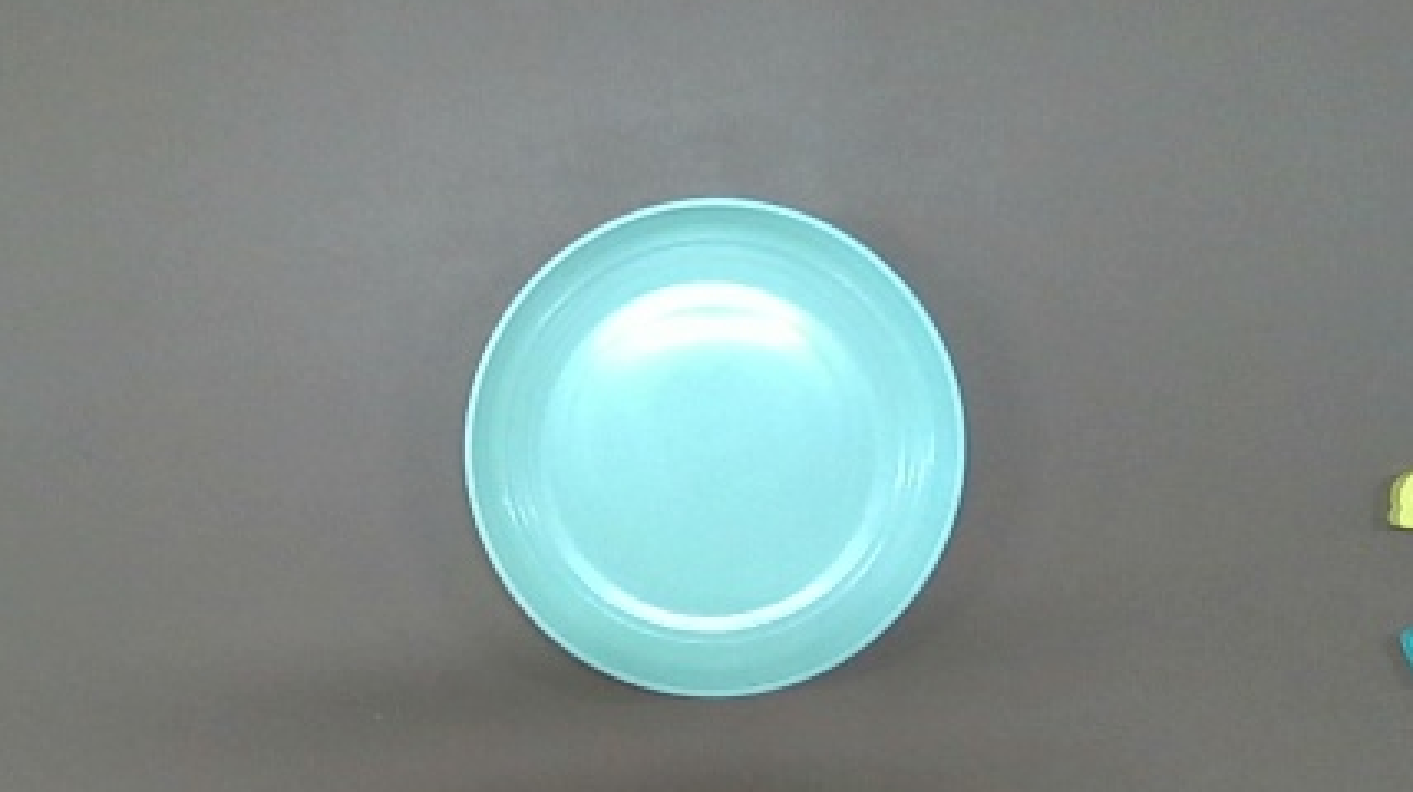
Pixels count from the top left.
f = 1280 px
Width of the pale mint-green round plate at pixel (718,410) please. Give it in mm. I'd say 197 mm.
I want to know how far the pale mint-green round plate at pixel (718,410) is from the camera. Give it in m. It's roughly 0.525 m from the lens.
